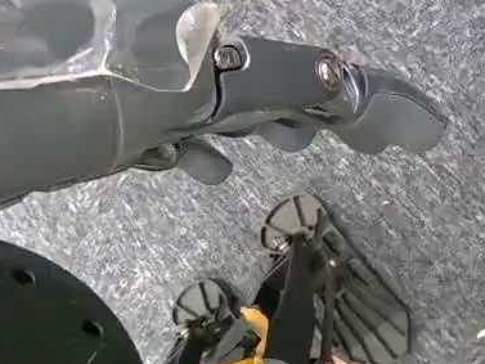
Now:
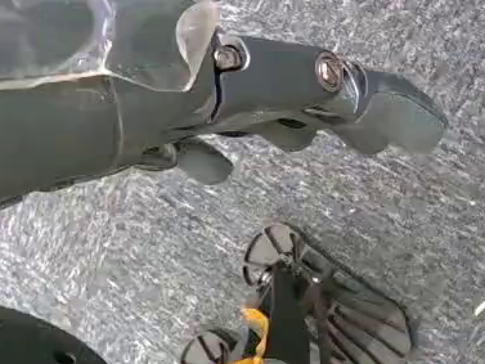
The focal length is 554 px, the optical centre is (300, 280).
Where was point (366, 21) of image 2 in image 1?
[454, 13]
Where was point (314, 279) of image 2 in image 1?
[331, 262]
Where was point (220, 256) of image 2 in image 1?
[242, 210]
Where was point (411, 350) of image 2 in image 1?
[404, 353]
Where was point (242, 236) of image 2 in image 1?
[269, 196]
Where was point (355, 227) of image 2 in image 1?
[384, 219]
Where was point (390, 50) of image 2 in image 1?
[470, 51]
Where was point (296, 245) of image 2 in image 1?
[321, 221]
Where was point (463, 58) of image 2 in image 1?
out of view
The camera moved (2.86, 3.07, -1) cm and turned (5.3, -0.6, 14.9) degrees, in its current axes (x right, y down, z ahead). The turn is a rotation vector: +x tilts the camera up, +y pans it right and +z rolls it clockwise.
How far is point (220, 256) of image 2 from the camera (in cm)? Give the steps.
In image 1: (242, 210)
Lens distortion: small
With the camera's turn undone = (242, 210) rotated by (-5.3, 0.6, -14.9) degrees = (239, 277)
Parallax in y = 277 - 256 = 21 px
Pixels from centre = 277 - 280 = -3 px
Depth = (focal length * move down - pixels from centre * move ahead) / parallax = (554 * 3.07 - (-3) * (-1)) / 21 = (1700.78 - 3) / 21 = 1697.78 / 21 = 80.8 cm
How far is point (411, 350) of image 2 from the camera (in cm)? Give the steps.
In image 1: (404, 353)
Lens distortion: small
With the camera's turn undone = (404, 353) rotated by (-5.3, 0.6, -14.9) degrees = (434, 375)
Parallax in y = 375 - 350 = 25 px
Pixels from centre = 375 - 280 = 95 px
Depth = (focal length * move down - pixels from centre * move ahead) / parallax = (554 * 3.07 - 95 * (-1)) / 25 = (1700.78 - (-95)) / 25 = 1795.78 / 25 = 71.8 cm
